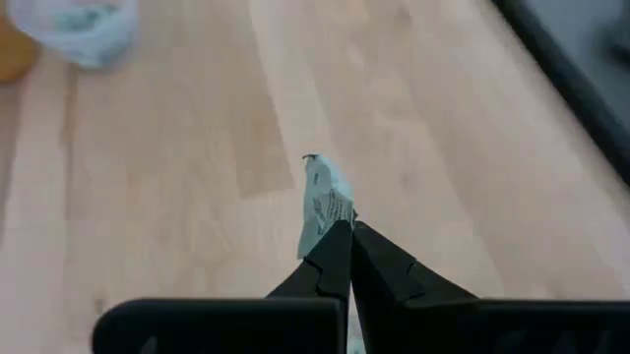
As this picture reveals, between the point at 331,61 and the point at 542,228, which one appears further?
the point at 331,61

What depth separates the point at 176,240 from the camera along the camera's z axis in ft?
0.828

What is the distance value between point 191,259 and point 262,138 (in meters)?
0.121

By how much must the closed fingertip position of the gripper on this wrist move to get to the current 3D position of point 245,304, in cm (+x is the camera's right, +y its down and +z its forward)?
(-1.8, -0.5, -7.4)

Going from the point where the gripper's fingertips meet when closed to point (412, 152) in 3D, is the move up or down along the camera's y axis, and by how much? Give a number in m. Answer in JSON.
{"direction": "up", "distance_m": 0.043}

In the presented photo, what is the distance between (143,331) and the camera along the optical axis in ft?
0.118

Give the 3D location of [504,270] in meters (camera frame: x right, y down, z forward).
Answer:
(0.155, 0.076, 0.260)

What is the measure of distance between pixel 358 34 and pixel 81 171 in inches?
12.17

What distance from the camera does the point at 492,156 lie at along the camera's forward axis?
0.306 meters

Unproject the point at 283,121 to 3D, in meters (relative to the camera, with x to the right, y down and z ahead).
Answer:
(-0.031, -0.055, 0.307)

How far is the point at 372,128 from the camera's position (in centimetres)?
31.1

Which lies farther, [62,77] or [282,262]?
[62,77]

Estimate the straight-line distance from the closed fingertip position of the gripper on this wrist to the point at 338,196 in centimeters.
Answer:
1.4

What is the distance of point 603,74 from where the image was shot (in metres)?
0.357

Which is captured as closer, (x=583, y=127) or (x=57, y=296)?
(x=57, y=296)

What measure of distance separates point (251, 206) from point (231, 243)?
1.33 inches

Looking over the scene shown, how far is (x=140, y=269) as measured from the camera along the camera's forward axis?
0.241 metres

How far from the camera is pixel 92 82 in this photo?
31.0 centimetres

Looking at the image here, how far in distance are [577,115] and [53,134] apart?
51.3cm

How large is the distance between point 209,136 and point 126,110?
0.084 metres

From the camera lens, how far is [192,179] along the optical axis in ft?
0.901

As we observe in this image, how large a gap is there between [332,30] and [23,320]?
376 millimetres

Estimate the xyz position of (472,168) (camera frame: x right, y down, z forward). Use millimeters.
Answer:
(146, -9, 299)

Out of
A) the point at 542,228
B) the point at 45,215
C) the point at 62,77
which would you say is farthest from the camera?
the point at 62,77

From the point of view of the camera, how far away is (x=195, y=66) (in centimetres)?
32.7

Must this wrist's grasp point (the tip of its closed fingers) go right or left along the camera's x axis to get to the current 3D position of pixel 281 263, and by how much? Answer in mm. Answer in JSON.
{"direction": "left", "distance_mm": 38}

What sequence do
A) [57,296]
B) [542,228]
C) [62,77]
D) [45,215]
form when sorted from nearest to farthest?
[57,296] < [45,215] < [542,228] < [62,77]
